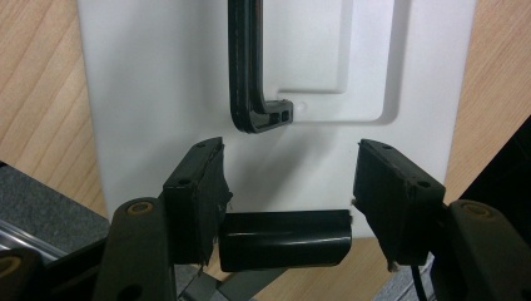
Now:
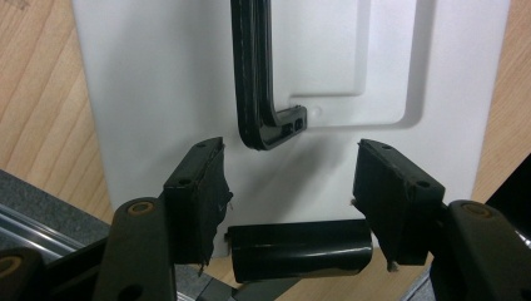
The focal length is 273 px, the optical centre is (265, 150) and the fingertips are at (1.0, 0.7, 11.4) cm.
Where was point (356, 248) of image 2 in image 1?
[337, 238]
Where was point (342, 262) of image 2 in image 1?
[325, 251]
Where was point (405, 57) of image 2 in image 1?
[382, 60]
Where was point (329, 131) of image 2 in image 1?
[314, 125]
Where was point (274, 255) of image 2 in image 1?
[261, 243]
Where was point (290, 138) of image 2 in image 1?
[277, 127]
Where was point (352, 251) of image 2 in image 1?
[334, 240]
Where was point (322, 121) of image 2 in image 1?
[307, 115]
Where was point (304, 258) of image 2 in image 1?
[290, 247]
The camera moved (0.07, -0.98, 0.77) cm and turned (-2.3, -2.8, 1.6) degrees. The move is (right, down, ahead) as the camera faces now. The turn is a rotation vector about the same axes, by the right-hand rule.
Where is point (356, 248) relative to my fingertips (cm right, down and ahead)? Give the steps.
Match in image 1: (337, 238)
Lens distortion: small
Corrected for the turn = (337, 238) rotated by (2.3, 2.8, -1.6) degrees = (353, 225)
Parallax in y = 225 − 248 = -23 px
Pixels from centre = 225 − 150 = 75 px
Depth = (focal length × move down − pixels from centre × move ahead) / parallax = (273 × (-0.98) − 75 × 0.77) / (-23) = (-267.54 − 57.75) / (-23) = -325.29 / (-23) = 14.1 cm
Right of the camera = (x − centre x) × depth / focal length = (356 − 265) × 14.1 / 273 = 4.7 cm
Down from the camera = (y − centre y) × depth / focal length = (248 − 150) × 14.1 / 273 = 5.1 cm
From the fingertips = (right, down, depth) − fingertips = (4.7, 5.1, 14.1) − (1.0, 0.7, 11.4) = (3.7, 4.4, 2.7) cm
Between the fingers? no
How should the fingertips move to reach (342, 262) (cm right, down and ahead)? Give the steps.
Match in image 1: (325, 251)
Lens distortion: small
Corrected for the turn = (325, 251) rotated by (2.3, 2.8, -1.6) degrees = (341, 238)
Parallax in y = 238 − 262 = -24 px
Pixels from centre = 238 − 150 = 88 px
Depth = (focal length × move down − pixels from centre × move ahead) / parallax = (273 × (-0.98) − 88 × 0.77) / (-24) = (-267.54 − 67.76) / (-24) = -335.3 / (-24) = 14.0 cm
Right of the camera = (x − centre x) × depth / focal length = (342 − 265) × 14.0 / 273 = 3.9 cm
Down from the camera = (y − centre y) × depth / focal length = (262 − 150) × 14.0 / 273 = 5.7 cm
From the fingertips = (right, down, depth) − fingertips = (3.9, 5.7, 14.0) − (1.0, 0.7, 11.4) = (2.9, 5.0, 2.6) cm
Between the fingers? no
